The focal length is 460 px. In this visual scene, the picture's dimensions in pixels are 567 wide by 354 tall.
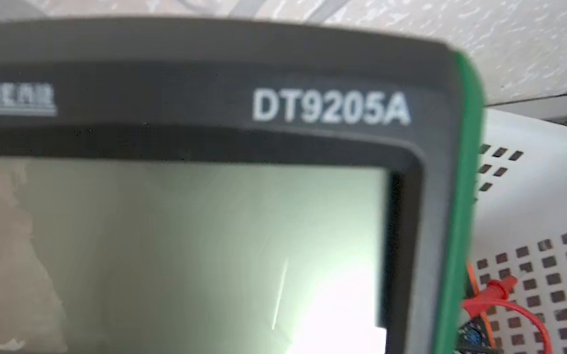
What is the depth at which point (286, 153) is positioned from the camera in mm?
65

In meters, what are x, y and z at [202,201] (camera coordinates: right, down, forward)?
(-0.012, 0.003, 0.064)

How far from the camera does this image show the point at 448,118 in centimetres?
6.9

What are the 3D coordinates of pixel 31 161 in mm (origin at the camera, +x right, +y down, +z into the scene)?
(-35, -2, 58)

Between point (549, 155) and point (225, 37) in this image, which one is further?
point (549, 155)

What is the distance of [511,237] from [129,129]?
34.8 centimetres

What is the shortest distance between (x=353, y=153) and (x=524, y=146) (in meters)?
0.29

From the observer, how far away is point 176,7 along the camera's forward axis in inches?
10.41

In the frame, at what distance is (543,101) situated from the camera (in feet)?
1.79

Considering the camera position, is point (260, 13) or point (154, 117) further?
point (260, 13)

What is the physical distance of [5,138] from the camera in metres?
0.06

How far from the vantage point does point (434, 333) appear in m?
0.07

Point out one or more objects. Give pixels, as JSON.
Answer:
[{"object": "green multimeter", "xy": [165, 294]}]

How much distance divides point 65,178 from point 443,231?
52 mm

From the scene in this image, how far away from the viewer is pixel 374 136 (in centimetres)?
6.7

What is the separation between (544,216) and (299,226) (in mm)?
321

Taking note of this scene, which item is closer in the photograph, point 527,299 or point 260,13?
point 260,13

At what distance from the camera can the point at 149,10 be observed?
258mm
